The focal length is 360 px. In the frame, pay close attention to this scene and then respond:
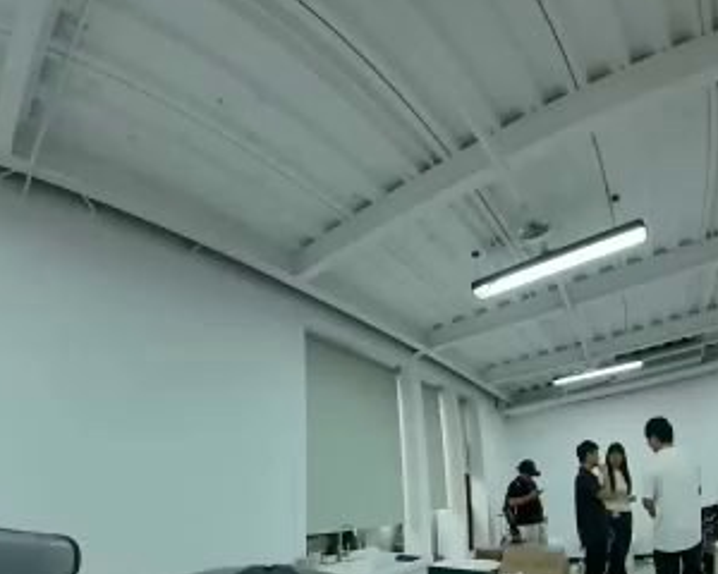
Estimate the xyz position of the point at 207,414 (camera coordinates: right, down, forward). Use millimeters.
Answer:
(-821, 678, 1747)

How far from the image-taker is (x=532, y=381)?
509.5 centimetres

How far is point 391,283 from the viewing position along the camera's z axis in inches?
121.09

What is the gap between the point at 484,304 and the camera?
3503 mm

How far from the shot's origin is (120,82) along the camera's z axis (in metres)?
1.378

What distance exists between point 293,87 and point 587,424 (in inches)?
222.61

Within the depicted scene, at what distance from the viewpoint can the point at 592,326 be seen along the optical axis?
4039mm

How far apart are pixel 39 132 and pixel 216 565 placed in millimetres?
2351

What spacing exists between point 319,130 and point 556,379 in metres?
4.591

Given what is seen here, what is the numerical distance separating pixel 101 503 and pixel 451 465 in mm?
3917

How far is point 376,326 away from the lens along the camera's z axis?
3263 mm

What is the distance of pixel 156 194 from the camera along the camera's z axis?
1855 millimetres

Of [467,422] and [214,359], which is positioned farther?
[467,422]

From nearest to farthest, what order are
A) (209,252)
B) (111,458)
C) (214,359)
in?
(111,458) < (214,359) < (209,252)

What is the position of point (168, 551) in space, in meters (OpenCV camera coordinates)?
(-0.873, 1.227, 1.223)

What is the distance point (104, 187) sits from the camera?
1603 millimetres

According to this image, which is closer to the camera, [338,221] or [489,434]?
[338,221]

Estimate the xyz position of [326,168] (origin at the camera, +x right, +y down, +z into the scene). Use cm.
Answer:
(-16.2, -65.6, 203.8)

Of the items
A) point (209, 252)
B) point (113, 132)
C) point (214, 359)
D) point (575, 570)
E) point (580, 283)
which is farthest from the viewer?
point (575, 570)

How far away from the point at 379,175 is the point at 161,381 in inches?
64.71

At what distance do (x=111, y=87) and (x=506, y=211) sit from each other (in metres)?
2.306

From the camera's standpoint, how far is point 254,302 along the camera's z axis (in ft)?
7.859

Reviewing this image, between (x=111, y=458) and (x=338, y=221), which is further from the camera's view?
(x=338, y=221)
